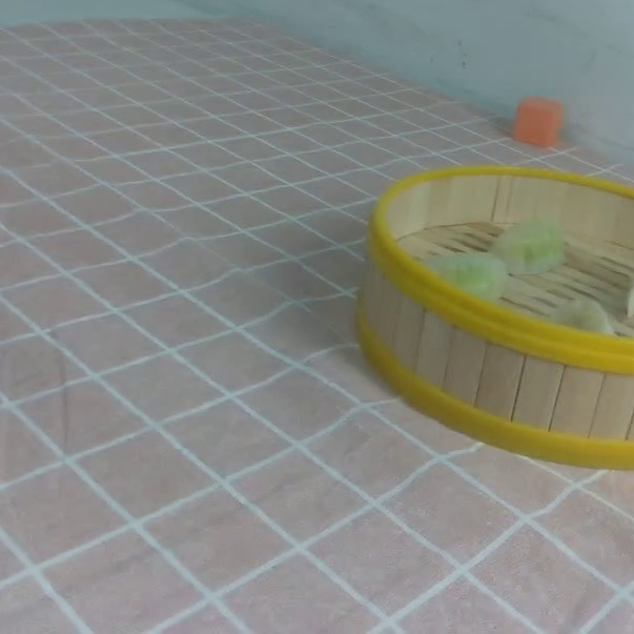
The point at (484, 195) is 0.057 m above the table.
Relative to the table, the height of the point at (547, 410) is 0.026 m.
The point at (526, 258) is 0.039 m above the table.
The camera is 0.262 m above the table.
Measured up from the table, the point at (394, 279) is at 0.058 m.
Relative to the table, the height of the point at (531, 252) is 0.041 m.
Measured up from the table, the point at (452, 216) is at 0.046 m.
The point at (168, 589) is 0.000 m above the table.
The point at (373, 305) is 0.034 m above the table.
